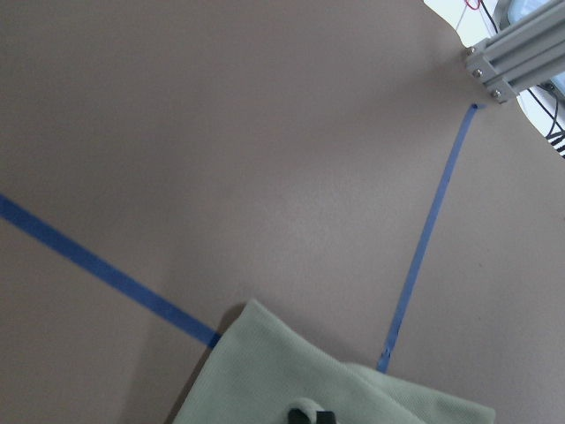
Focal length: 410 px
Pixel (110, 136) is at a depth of 261 millimeters.
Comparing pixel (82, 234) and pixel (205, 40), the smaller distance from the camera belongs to pixel (82, 234).
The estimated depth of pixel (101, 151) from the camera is 256 millimeters.
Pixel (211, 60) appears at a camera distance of 307 millimeters.
